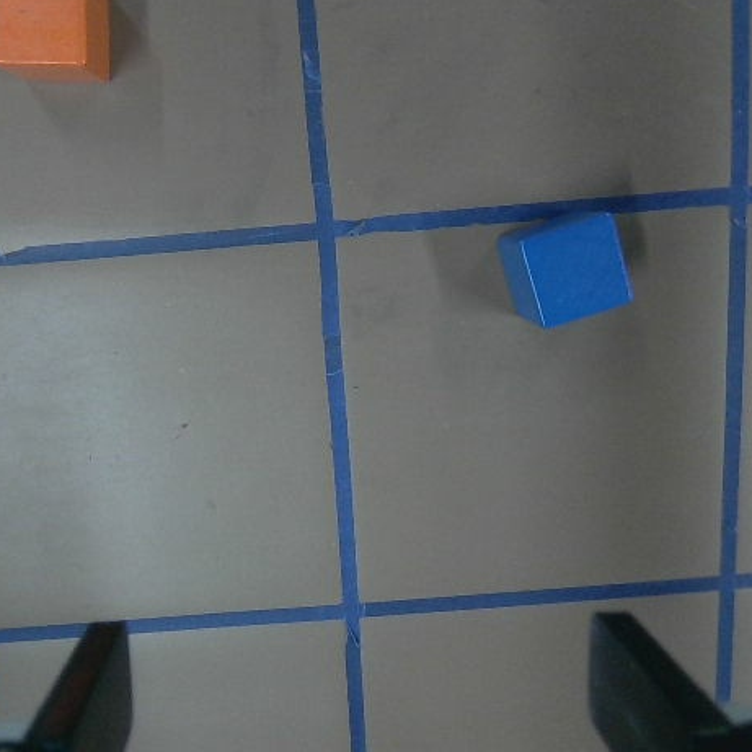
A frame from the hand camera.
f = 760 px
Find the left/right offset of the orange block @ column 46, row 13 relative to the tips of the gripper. Should be 13.6 cm left.
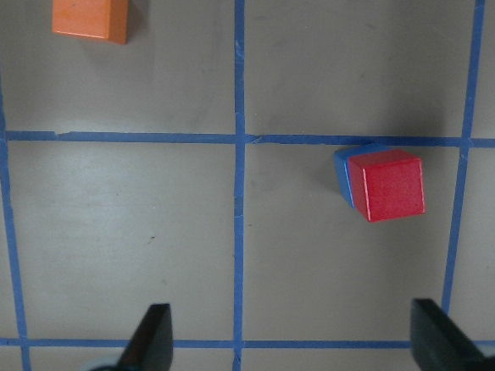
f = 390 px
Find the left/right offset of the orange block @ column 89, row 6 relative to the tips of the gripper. Should be 15.7 cm left.
